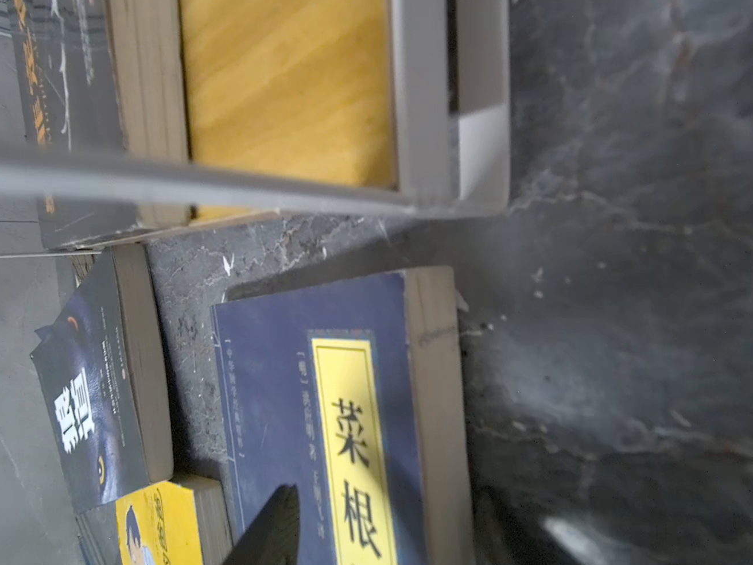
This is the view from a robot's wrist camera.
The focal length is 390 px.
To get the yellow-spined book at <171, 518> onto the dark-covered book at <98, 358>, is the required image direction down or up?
up
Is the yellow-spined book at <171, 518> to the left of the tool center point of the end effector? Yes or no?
yes
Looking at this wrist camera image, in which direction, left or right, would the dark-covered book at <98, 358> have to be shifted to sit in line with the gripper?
right
